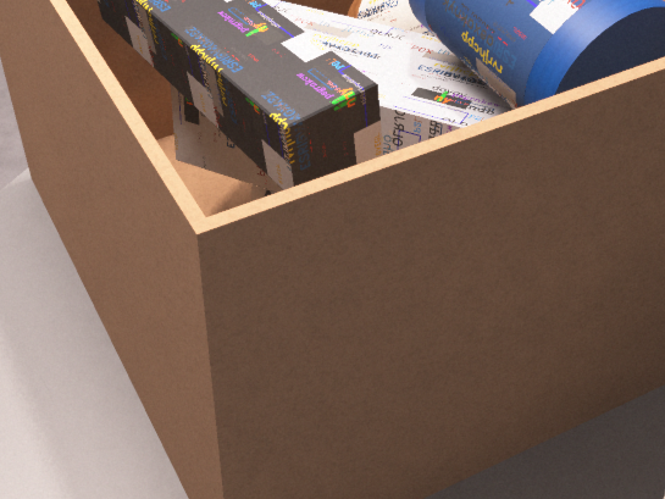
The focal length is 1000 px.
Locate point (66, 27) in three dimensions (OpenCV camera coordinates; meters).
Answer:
(-0.093, -0.078, 0.347)

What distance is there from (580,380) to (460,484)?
0.243ft

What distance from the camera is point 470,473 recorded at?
47.7cm

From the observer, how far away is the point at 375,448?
41.4 centimetres

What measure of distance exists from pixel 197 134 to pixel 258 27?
0.336 ft

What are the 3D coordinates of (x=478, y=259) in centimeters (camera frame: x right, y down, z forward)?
(5.1, 0.3, 35.7)

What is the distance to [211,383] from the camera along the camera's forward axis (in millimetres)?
328

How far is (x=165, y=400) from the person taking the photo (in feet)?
1.41

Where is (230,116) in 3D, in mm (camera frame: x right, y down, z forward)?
(-42, -55, 413)

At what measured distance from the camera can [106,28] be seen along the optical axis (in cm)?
56.7

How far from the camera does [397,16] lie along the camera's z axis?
0.54m

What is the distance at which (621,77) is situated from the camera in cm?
33.2

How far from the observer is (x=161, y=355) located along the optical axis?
1.308 feet

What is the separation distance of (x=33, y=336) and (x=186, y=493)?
0.13m

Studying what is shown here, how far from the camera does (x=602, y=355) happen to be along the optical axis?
1.511ft

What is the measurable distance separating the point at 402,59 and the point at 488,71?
79mm
